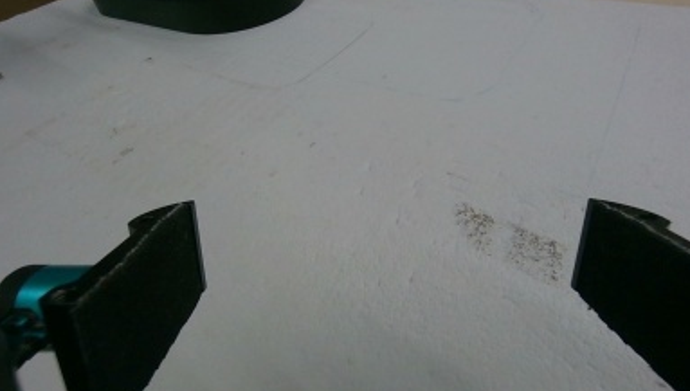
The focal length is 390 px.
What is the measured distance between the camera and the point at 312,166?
8.91 inches

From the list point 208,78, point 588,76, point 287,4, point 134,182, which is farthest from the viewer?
point 287,4

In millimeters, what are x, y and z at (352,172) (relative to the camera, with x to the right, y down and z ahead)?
(4, -13, 219)

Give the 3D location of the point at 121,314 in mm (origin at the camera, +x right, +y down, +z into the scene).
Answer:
(-37, 19, 63)

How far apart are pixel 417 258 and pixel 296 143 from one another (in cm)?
11.1

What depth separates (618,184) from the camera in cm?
19.2

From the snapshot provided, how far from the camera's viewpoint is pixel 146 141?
0.265 meters

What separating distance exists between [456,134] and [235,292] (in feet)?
0.500

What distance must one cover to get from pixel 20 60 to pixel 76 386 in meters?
0.480

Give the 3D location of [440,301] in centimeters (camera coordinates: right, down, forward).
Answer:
(3.9, 4.3, 15.9)

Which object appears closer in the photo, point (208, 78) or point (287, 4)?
point (208, 78)

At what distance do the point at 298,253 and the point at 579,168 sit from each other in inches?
5.94

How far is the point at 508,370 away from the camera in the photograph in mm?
137

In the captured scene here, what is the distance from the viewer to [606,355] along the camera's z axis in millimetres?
137

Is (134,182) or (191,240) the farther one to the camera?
(134,182)

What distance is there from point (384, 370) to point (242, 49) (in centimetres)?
30.5

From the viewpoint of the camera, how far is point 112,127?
28.4cm

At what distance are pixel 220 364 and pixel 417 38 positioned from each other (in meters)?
0.286

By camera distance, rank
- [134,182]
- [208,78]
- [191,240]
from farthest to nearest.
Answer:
[208,78] > [134,182] > [191,240]

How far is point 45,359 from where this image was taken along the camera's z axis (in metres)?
0.161

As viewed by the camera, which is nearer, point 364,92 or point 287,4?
point 364,92

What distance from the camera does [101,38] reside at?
0.415 m

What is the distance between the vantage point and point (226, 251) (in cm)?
19.0
